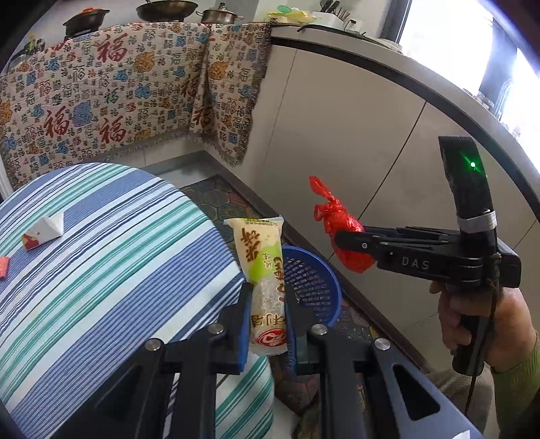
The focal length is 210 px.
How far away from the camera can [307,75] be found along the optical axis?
49.1 centimetres

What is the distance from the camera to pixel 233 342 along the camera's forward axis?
0.239 ft

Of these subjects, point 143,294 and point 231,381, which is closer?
point 231,381

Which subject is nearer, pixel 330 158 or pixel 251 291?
pixel 251 291

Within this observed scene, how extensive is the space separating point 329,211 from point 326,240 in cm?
54.6

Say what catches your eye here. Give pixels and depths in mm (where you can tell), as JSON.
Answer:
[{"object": "folded white paper", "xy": [44, 230]}, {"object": "basket", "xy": [311, 283], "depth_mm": 611}]

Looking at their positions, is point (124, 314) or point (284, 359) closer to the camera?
point (124, 314)

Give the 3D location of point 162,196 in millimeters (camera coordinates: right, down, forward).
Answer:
(-159, -57, 288)

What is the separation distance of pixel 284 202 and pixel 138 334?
726 mm

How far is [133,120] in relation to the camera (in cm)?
65.4

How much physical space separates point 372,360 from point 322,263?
1.627 ft

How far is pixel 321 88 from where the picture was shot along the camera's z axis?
0.49 meters

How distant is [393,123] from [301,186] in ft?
1.29

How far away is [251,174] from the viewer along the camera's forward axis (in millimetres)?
885

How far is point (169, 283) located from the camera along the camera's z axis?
203 mm

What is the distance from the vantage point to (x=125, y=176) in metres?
0.30

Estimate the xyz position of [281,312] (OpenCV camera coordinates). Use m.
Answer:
(0.008, 0.041, 0.102)

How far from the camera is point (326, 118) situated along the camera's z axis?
529 millimetres
